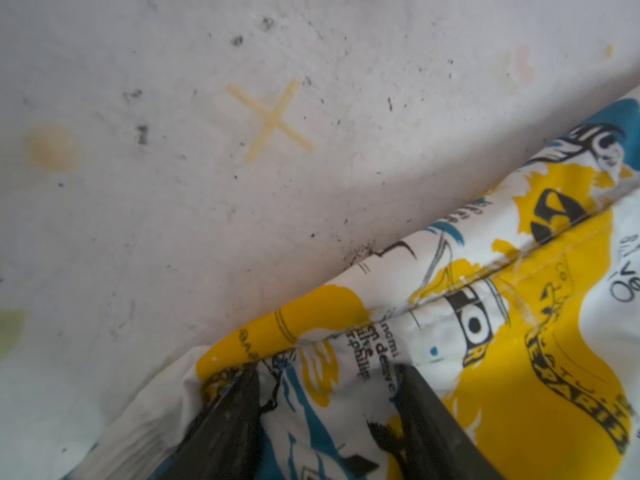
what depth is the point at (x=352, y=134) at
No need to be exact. 10 cm
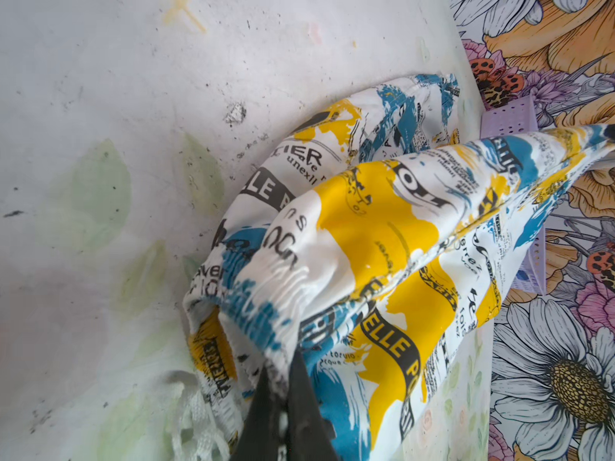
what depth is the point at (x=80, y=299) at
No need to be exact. 10 cm
